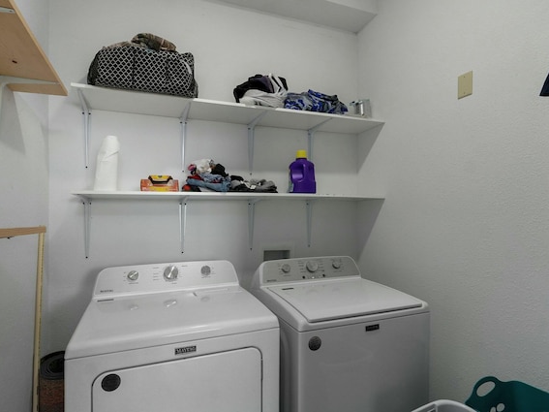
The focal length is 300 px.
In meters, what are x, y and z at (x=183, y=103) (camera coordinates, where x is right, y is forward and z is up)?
(-0.55, 1.77, 0.62)

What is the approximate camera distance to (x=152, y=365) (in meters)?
1.08

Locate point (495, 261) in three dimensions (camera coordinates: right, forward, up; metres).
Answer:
(1.07, 1.49, -0.27)

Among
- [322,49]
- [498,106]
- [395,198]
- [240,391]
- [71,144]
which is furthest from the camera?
[322,49]

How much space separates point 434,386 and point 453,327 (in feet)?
1.40

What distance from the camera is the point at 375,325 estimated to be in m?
1.43

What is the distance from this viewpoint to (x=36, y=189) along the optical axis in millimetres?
1526

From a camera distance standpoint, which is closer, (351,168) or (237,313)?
(237,313)

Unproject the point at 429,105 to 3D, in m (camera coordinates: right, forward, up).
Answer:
(0.94, 1.85, 0.61)

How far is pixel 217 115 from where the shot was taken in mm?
2022

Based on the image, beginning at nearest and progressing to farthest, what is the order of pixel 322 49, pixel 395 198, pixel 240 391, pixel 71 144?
1. pixel 240 391
2. pixel 71 144
3. pixel 395 198
4. pixel 322 49

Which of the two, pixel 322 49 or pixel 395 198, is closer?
pixel 395 198

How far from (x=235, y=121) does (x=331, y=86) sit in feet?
3.04

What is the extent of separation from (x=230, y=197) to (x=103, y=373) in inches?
47.6

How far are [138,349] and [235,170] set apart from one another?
1386mm

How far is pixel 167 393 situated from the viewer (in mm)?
1083

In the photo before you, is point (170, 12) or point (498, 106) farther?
point (170, 12)

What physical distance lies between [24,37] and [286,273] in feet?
5.37

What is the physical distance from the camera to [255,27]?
2.28m

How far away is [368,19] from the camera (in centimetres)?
240

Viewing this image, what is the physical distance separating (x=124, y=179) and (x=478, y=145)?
206cm

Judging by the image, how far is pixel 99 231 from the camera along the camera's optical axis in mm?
1842

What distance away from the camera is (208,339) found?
1.16m
